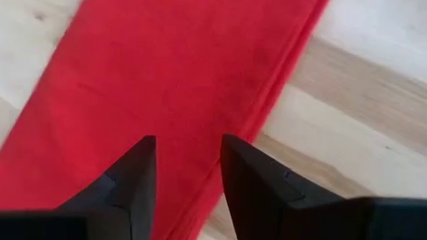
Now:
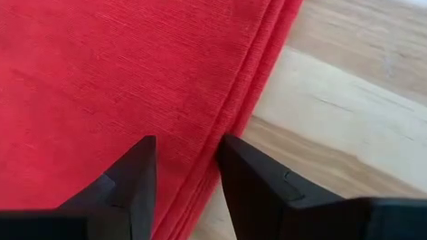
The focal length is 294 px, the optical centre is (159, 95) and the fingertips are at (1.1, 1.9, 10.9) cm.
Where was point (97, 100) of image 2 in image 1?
[146, 113]
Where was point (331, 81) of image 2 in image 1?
[318, 111]
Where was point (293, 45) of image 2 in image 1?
[293, 84]
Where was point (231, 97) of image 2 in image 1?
[248, 116]
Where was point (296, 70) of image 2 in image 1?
[295, 101]
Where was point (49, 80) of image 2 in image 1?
[109, 94]
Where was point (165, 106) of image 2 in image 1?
[198, 120]
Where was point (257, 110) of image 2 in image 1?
[266, 129]
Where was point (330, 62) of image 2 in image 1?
[318, 98]
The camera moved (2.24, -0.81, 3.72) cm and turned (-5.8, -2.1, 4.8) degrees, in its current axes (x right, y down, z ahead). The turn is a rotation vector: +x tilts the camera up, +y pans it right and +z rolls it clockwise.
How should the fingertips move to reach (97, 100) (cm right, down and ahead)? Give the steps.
Same point in image 1: (146, 113)
Lens distortion: small
With the camera's turn undone = (146, 113) rotated by (5.8, 2.1, -4.8) degrees = (157, 84)
Shift in x = 157 - 97 = 60 px
Pixels from centre = 157 - 159 = -2 px
Depth = (focal length · move right - pixels from centre · move ahead) / shift = (294 · 2.24 - (-2) · 3.72) / 60 = (658.56 - (-7.44)) / 60 = 666 / 60 = 11.1 cm
Right of the camera = (x - centre x) · depth / focal length = (97 - 159) · 11.1 / 294 = -2.3 cm
Down from the camera = (y - centre y) · depth / focal length = (100 - 95) · 11.1 / 294 = 0.2 cm
From the fingertips = (right, down, depth) - fingertips = (-2.3, 0.2, 11.1) - (1.1, 1.9, 10.9) = (-3.4, -1.7, 0.2) cm
Between the fingers? maybe
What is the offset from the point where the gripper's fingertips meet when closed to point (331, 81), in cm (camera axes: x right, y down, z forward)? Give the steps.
Same point in image 1: (318, 111)
Lens distortion: small
With the camera's turn undone = (318, 111) rotated by (5.8, 2.1, -4.8) degrees = (332, 67)
Shift in y = 67 - 81 = -14 px
Pixels from centre = 67 - 95 = -28 px
Depth = (focal length · move down - pixels from centre · move ahead) / shift = (294 · (-0.81) - (-28) · 3.72) / (-14) = (-238.14 - (-104.16)) / (-14) = -133.98 / (-14) = 9.6 cm
Right of the camera = (x - centre x) · depth / focal length = (331 - 159) · 9.6 / 294 = 5.6 cm
Down from the camera = (y - centre y) · depth / focal length = (81 - 95) · 9.6 / 294 = -0.5 cm
From the fingertips = (right, down, depth) - fingertips = (5.6, -0.5, 9.6) - (1.1, 1.9, 10.9) = (4.5, -2.4, -1.3) cm
Between the fingers? no
